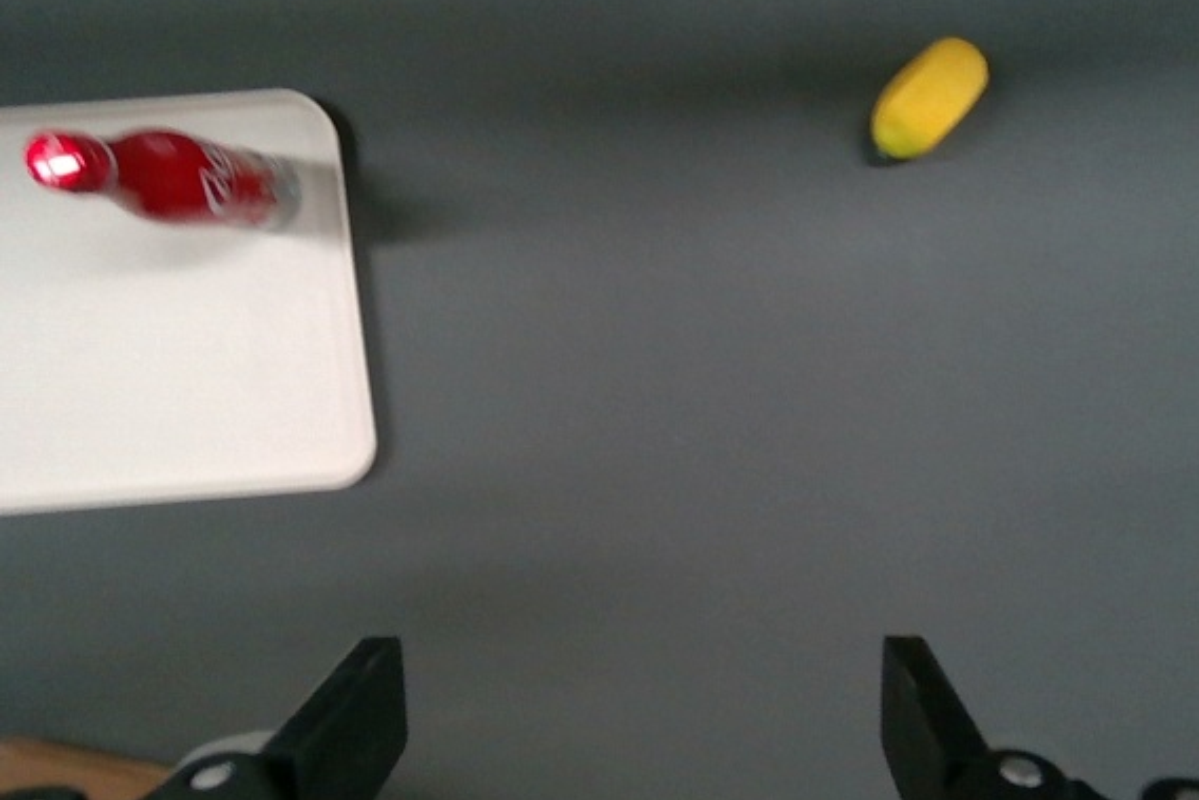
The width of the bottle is 5 cm.
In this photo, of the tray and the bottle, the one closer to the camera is the bottle.
